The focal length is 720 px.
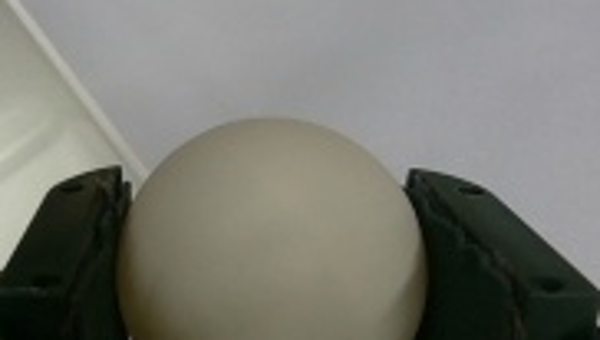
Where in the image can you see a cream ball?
(275, 272)

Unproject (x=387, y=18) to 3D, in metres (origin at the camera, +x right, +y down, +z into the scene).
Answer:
(0.034, -0.062, 0.305)

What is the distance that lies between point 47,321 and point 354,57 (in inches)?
9.47

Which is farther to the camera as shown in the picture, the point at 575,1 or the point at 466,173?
the point at 575,1

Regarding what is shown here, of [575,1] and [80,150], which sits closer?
[80,150]

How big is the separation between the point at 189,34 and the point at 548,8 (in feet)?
0.478

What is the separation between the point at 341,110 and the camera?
29.0cm

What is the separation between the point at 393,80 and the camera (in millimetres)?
295

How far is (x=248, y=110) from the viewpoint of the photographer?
290 millimetres

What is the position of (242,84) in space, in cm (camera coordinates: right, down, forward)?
(-2.5, -3.5, 29.4)

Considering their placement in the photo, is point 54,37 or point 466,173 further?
point 54,37

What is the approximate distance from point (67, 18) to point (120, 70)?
1.46 inches

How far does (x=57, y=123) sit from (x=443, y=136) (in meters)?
0.153

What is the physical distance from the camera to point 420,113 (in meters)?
0.290

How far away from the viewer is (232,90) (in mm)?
293

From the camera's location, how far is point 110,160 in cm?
27.9

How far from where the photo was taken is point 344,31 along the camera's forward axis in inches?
11.94

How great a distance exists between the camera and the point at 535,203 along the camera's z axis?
277mm
